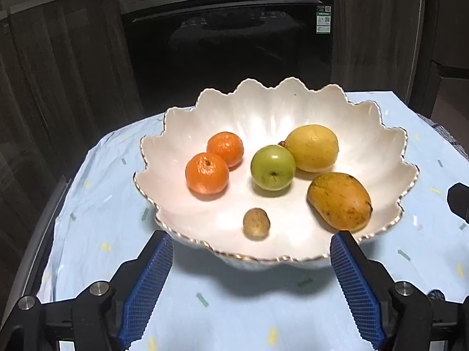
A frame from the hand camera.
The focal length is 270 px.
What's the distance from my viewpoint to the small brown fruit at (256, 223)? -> The camera is 24.0 cm from the small brown fruit at (256, 223).
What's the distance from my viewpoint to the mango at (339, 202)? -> The camera is 23.3 cm from the mango at (339, 202).
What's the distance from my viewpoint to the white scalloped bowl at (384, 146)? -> The camera is 28.7 cm from the white scalloped bowl at (384, 146).
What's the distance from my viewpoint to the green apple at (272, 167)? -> The camera is 27.5 cm from the green apple at (272, 167).
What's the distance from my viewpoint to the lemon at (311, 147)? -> The camera is 28.5 cm from the lemon at (311, 147).
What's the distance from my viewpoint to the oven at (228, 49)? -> The camera is 72.0 cm from the oven at (228, 49).
